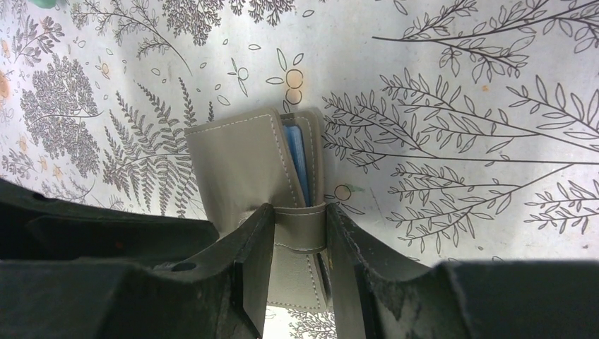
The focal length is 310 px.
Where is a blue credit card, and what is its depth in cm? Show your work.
Pixel: (292, 130)
Edges: (291, 126), (309, 192)
Size in pixels = sqrt((309 - 291)**2 + (192 - 126)**2) = 68 px
Physical size ~ 3.2 cm
Distance from the camera = focal length * physical size / size in pixels = 310 * 3.2 / 68 = 14.6 cm
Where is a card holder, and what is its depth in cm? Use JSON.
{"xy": [240, 151], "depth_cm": 14.9}
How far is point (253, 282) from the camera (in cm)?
8.4
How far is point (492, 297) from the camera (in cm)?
3.1
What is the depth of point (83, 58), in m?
0.233
